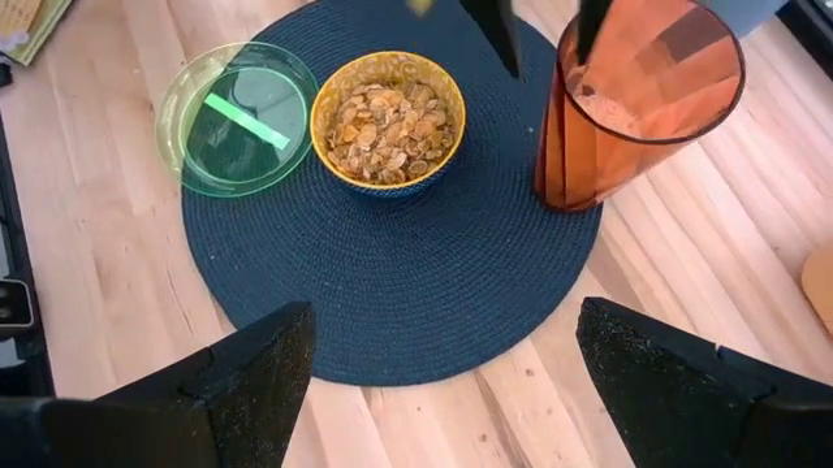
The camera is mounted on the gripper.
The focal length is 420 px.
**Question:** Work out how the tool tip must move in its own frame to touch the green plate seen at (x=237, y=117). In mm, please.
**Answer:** left: 179 mm, then up: 21 mm, then forward: 318 mm

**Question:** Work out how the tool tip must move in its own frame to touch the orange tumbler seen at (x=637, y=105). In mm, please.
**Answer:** right: 141 mm, then up: 39 mm, then forward: 204 mm

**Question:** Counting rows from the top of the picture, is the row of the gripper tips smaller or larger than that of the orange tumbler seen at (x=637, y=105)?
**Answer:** larger

